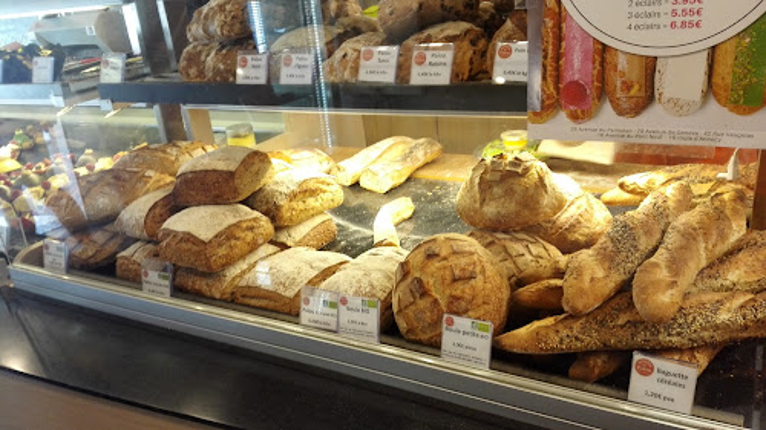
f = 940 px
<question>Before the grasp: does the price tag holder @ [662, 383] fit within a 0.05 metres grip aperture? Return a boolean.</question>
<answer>False</answer>
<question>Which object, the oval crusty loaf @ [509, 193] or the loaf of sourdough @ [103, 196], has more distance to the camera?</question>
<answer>The loaf of sourdough</answer>
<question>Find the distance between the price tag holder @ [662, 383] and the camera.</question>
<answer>Approximately 1.2 metres</answer>
